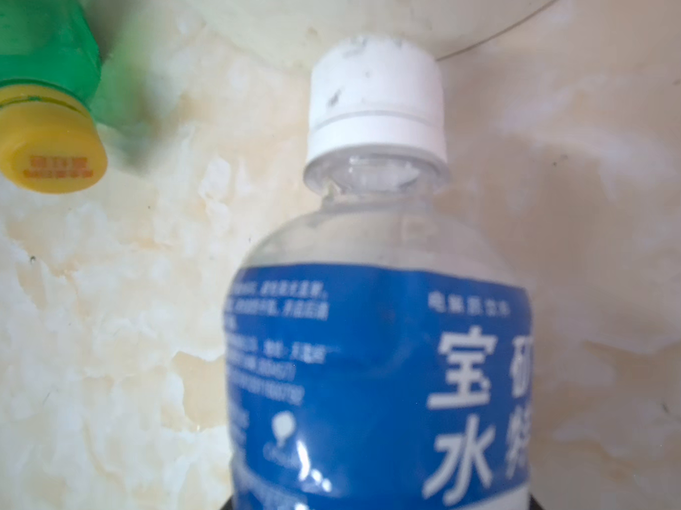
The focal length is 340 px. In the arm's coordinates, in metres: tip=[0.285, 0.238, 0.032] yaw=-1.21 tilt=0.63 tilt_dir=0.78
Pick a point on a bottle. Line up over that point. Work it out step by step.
Bottle: at (9, 55)
Spot straight below the gripper: (391, 448)
Error right in the picture ≈ -0.121 m
Error up in the picture ≈ 0.124 m
Picture right, in the arm's axes = (cos(yaw), sin(yaw)) = (cos(-1.21), sin(-1.21)) = (0.353, -0.936)
Picture up, in the arm's axes = (-sin(yaw), cos(yaw)) = (0.936, 0.353)
Move = error right * picture right + error up * picture up = -0.121 * (0.353, -0.936) + 0.124 * (0.936, 0.353) = (0.073, 0.157) m
Target = tip + move = (0.285, 0.238) + (0.073, 0.157) = (0.358, 0.395) m
Length of the move = sqrt(0.073^2 + 0.157^2) = 0.173 m
Lined up before moving (within 0.02 m)? 0.173 >= 0.02, so no
